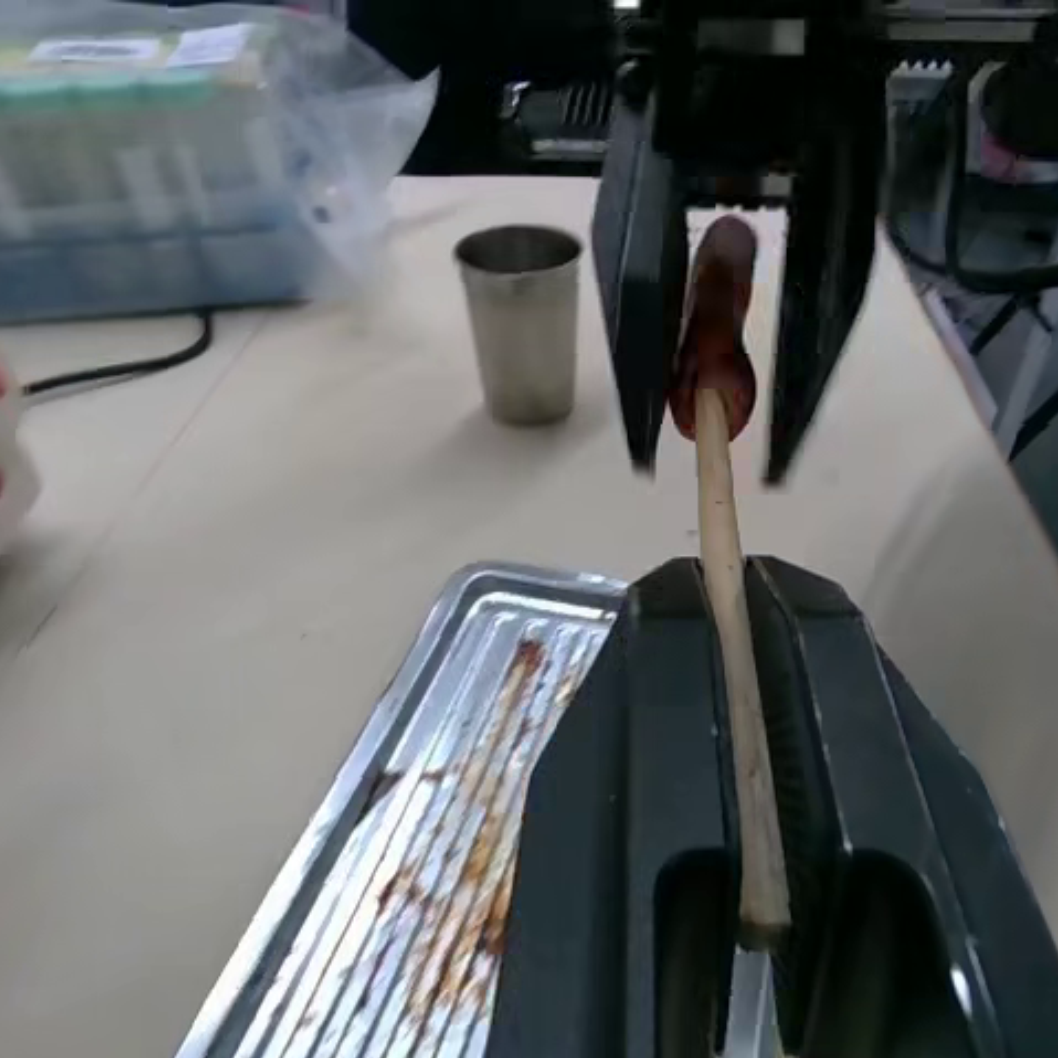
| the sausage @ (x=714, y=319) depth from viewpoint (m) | 0.14 |
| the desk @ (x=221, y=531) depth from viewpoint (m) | 0.38 |
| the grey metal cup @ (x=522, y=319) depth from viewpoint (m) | 0.41 |
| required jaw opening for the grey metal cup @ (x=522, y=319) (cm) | 5 |
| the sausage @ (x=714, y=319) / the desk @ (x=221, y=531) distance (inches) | 12 |
